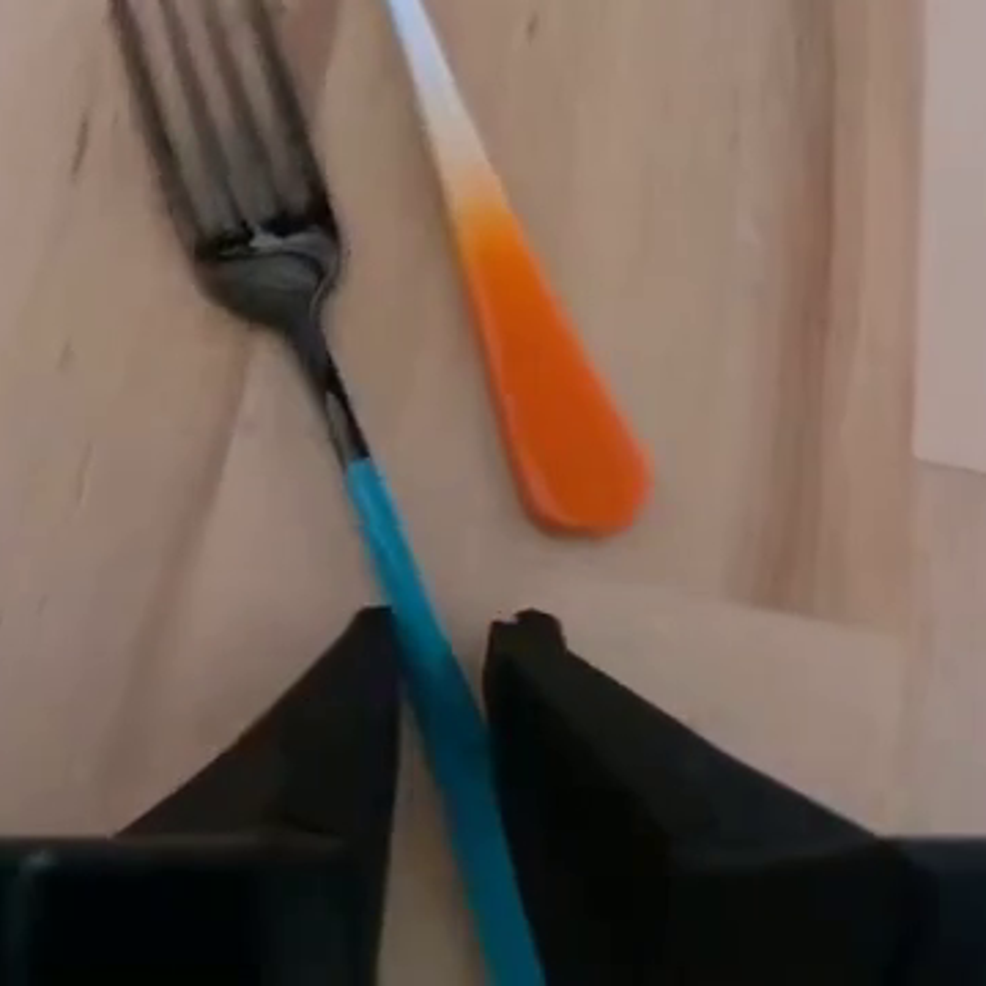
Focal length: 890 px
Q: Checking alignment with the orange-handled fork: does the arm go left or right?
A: right
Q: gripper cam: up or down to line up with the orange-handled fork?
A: up
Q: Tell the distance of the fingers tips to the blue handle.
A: 0.015 metres
